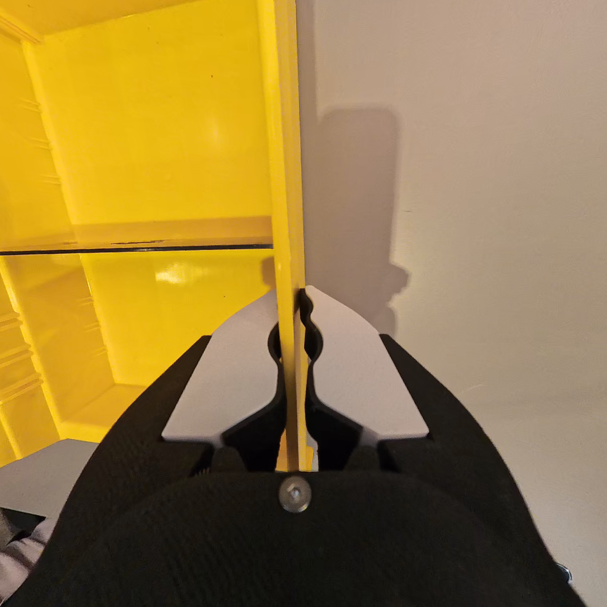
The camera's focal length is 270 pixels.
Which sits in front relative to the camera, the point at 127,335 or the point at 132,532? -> The point at 132,532 is nearer the lens.
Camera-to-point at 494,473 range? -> The depth is 57 millimetres.
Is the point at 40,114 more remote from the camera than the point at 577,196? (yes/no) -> Yes.
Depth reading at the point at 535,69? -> Maybe 138 millimetres.
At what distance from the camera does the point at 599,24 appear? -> The depth is 129 millimetres.
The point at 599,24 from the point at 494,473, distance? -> Looks like 205 millimetres.
